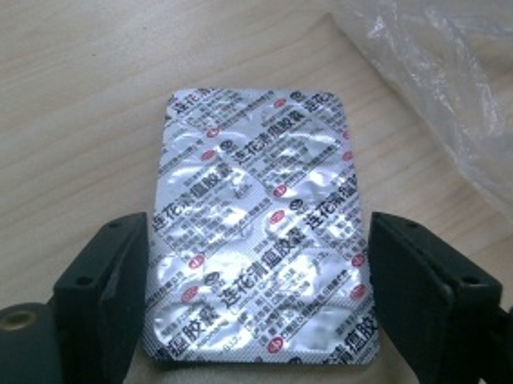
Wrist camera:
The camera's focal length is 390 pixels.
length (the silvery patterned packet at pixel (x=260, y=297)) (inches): 3.1
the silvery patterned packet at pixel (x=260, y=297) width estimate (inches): 2.0
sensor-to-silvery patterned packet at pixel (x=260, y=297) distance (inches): 3.4
